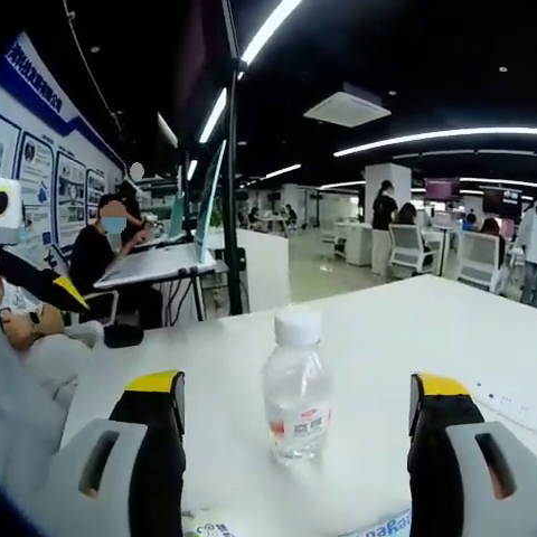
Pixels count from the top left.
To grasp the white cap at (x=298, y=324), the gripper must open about 3.1 cm.
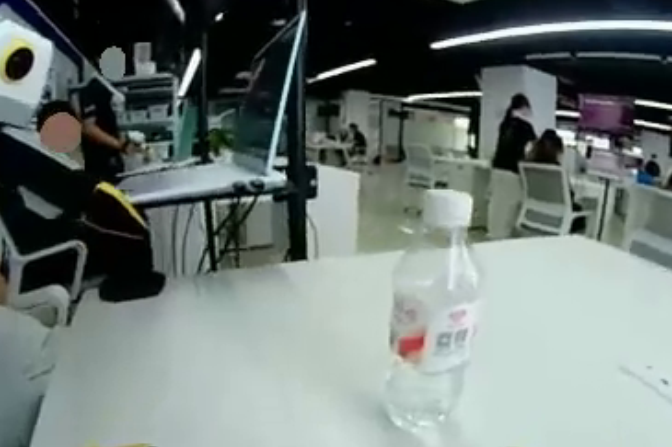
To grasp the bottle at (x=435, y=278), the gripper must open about 5.6 cm.
